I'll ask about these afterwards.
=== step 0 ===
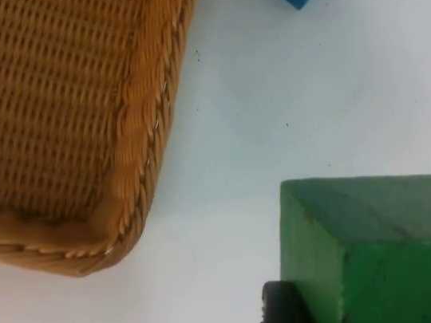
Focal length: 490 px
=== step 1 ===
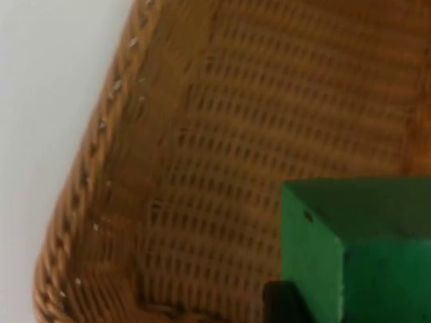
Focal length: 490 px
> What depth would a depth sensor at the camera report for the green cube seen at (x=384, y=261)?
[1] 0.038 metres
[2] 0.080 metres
2
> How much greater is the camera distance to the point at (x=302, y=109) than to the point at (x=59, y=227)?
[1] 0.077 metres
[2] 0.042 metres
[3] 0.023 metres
1
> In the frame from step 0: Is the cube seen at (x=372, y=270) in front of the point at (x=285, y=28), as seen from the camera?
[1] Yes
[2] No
1
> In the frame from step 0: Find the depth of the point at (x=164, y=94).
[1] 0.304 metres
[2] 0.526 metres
1
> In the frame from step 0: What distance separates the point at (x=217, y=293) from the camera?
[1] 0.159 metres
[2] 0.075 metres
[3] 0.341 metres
3
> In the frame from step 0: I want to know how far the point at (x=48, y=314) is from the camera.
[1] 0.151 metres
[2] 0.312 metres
2
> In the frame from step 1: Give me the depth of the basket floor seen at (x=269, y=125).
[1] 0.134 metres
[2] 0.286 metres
2
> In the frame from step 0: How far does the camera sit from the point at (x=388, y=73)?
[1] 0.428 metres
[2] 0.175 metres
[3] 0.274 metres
1
